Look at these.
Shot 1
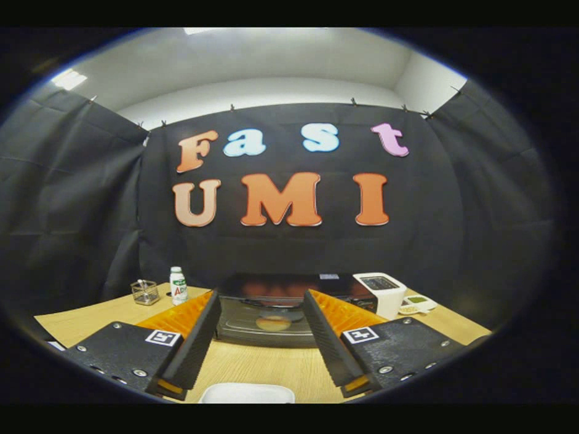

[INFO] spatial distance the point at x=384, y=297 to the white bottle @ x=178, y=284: 63.9 cm
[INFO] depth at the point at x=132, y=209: 94.2 cm
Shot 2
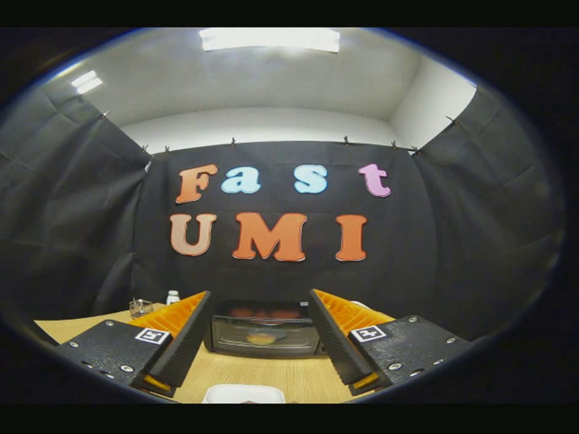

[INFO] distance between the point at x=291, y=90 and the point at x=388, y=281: 233.1 cm
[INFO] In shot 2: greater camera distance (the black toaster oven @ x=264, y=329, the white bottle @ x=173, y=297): the white bottle
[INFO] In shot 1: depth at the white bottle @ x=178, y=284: 58.0 cm
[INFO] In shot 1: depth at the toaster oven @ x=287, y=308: 35.3 cm
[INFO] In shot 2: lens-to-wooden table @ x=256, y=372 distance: 33.1 cm
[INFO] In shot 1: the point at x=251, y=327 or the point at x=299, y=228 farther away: the point at x=299, y=228
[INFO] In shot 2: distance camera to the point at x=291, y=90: 191.0 cm
